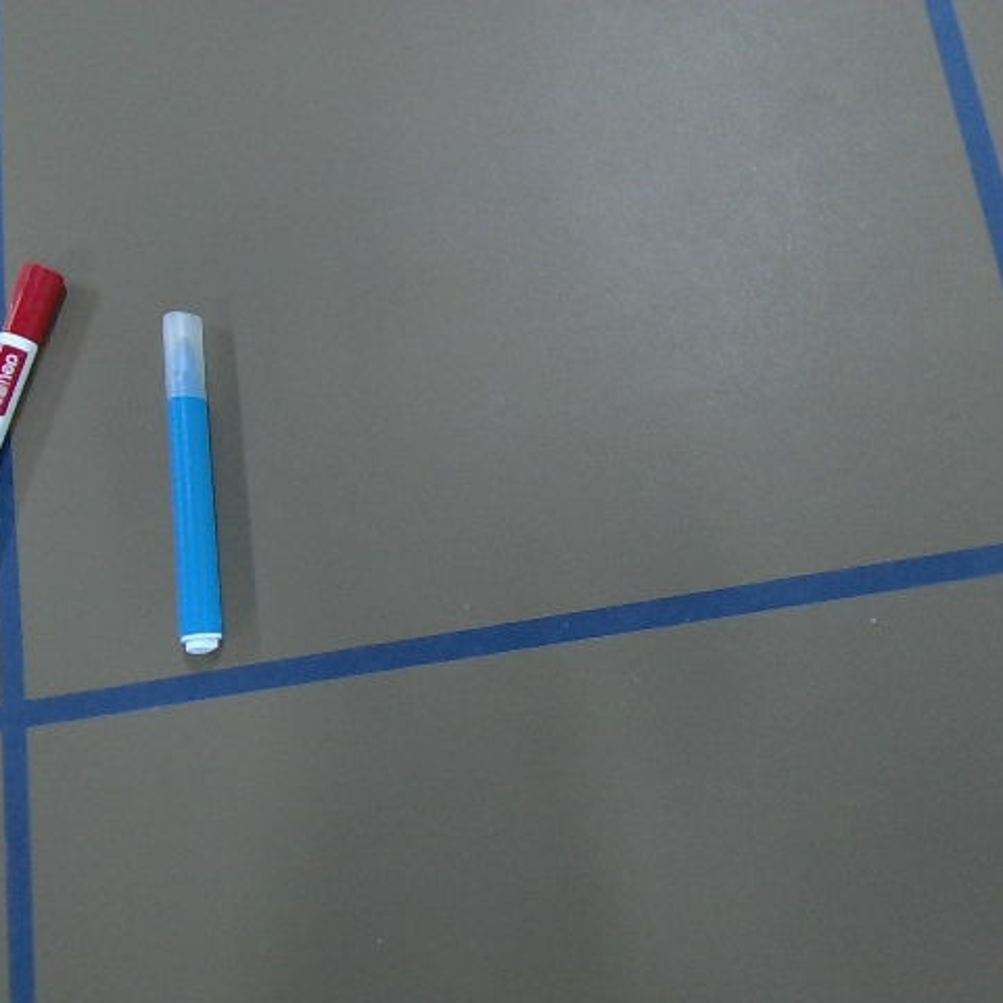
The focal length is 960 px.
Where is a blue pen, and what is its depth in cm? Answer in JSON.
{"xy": [193, 494], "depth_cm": 36.4}
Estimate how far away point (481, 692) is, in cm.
34.5
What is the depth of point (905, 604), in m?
0.331
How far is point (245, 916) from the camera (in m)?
0.341
